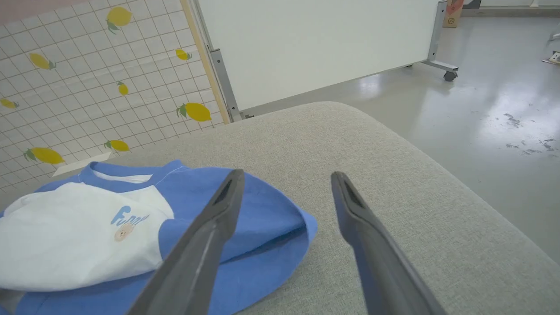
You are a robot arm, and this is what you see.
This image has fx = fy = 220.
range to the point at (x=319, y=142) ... 326 millimetres
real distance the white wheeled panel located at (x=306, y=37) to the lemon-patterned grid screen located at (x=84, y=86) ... 889 millimetres
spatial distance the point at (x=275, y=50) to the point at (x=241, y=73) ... 188 millimetres
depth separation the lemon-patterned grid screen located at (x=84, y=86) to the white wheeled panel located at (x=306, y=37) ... 278 millimetres
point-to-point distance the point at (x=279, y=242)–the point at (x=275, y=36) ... 970 millimetres
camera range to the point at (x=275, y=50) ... 989 millimetres
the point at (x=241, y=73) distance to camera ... 1008 millimetres
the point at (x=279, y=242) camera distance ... 199 millimetres
